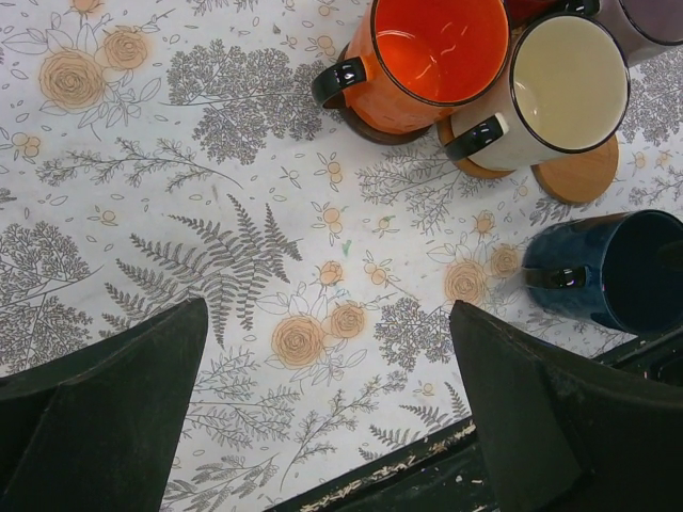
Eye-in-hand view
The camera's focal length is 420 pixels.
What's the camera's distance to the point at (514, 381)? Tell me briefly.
Along the camera's viewing axis, the point at (514, 381) is 9.9 cm out.
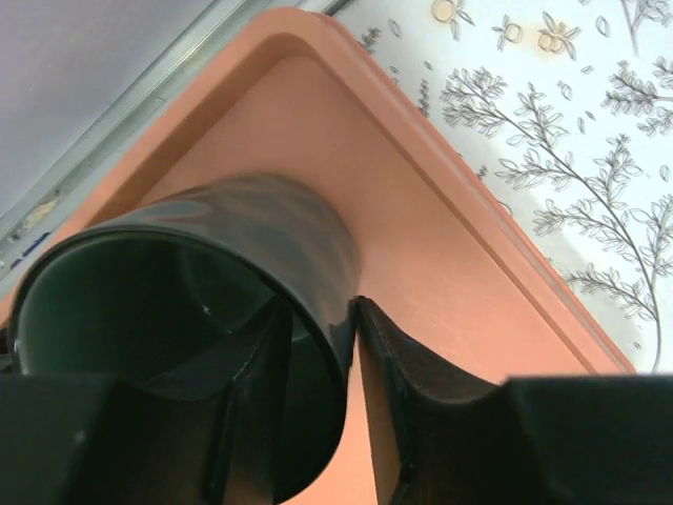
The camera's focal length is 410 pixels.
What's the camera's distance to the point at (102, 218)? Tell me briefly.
Along the camera's viewing axis, the point at (102, 218) is 17.4 cm out.
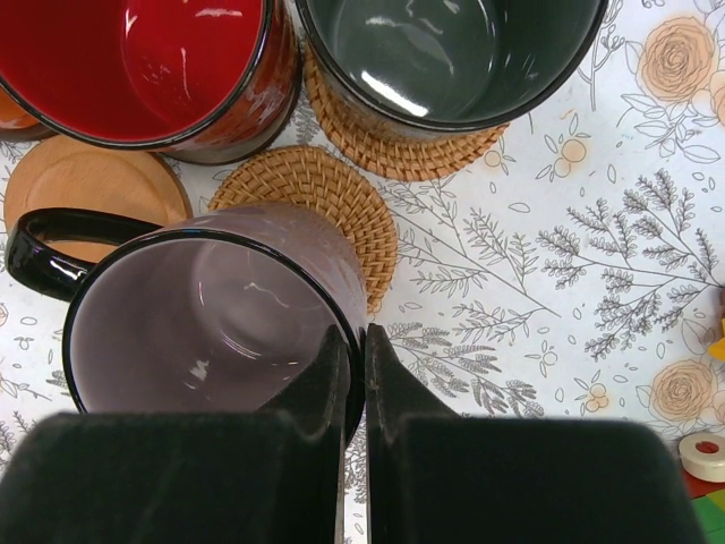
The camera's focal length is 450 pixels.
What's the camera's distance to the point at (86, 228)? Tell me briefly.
Along the camera's viewing axis, the point at (86, 228) is 15.0 cm out.
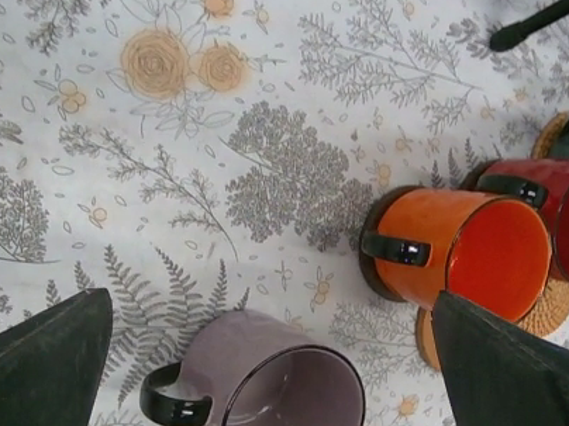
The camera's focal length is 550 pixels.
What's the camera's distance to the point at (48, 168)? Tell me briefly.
Along the camera's viewing axis, the point at (48, 168) is 30.3 cm out.
